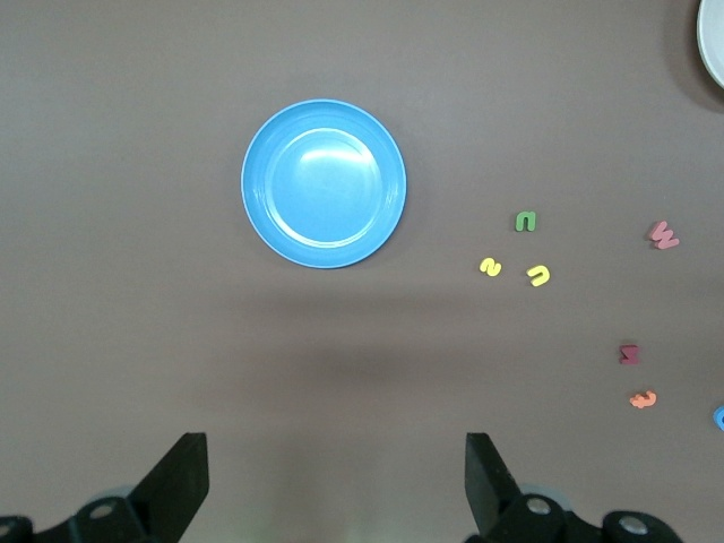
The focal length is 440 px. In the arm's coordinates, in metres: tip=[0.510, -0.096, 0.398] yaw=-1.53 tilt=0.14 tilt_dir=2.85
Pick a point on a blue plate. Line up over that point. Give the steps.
Blue plate: pixel (322, 170)
Going straight down, the gripper lands at: (371, 256)
Offset right in the image ≈ -0.057 m
Offset up in the image ≈ 0.108 m
Image right, in the arm's axes = (cos(yaw), sin(yaw)) = (cos(-1.53), sin(-1.53)) = (0.041, -0.999)
Image up, in the arm's axes = (-sin(yaw), cos(yaw)) = (0.999, 0.041)
Move = offset right × image right + offset up × image up = -0.057 × (0.041, -0.999) + 0.108 × (0.999, 0.041) = (0.106, 0.061) m
Goal = tip + move = (0.510, -0.096) + (0.106, 0.061) = (0.616, -0.035) m
Distance to move = √(0.106² + 0.061²) = 0.122 m
Lined up already (within 0.02 m)? 0.122 ≥ 0.02, so no
